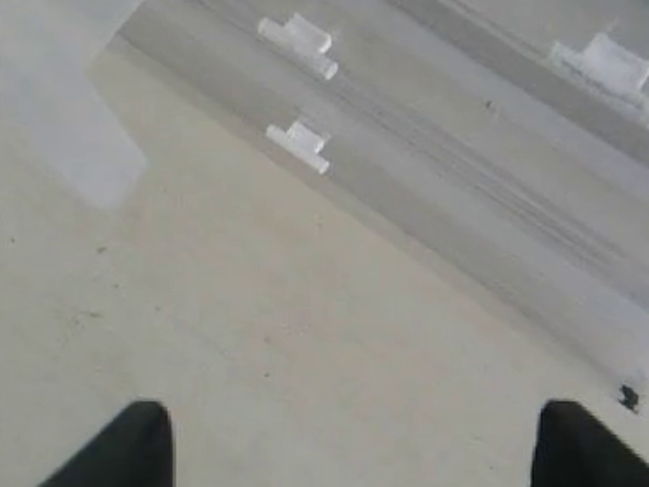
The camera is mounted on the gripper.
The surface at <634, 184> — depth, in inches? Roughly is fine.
9in, roughly.
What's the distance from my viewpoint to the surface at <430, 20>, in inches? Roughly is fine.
I'd say 9in.
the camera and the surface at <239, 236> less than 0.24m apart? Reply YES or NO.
NO
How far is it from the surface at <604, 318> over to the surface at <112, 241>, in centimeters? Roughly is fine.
About 21cm apart.
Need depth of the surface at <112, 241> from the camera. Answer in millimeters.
Maybe 376mm.
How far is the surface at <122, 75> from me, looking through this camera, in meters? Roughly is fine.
0.40m or so.
